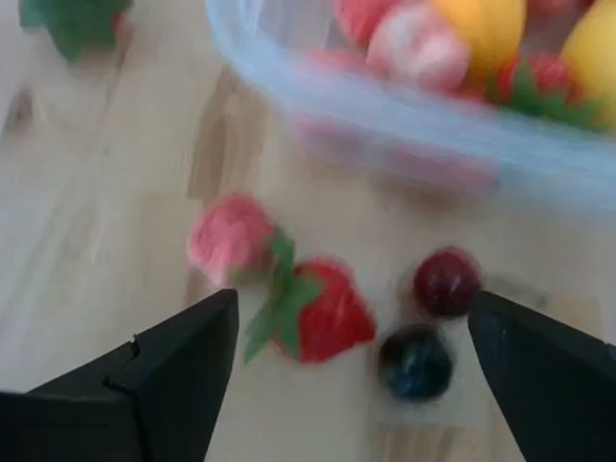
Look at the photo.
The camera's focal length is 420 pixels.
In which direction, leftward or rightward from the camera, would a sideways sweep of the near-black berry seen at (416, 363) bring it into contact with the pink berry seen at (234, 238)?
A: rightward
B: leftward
B: leftward
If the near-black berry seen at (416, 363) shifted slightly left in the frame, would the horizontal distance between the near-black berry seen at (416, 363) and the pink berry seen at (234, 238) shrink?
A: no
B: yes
B: yes
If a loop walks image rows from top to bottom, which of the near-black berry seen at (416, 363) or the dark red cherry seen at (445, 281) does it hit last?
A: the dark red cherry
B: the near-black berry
B: the near-black berry
